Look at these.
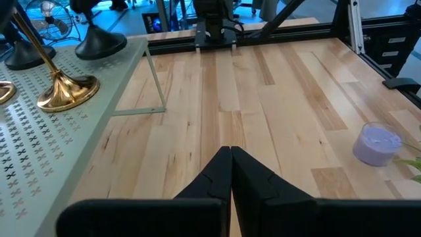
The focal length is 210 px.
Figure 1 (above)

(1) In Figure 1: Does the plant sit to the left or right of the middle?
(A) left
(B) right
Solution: B
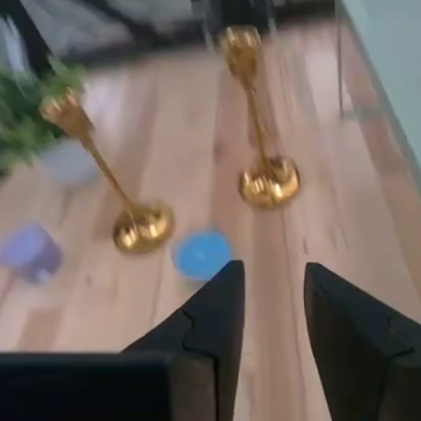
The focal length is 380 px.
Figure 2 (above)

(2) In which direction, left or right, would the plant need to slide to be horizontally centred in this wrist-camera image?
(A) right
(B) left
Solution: A
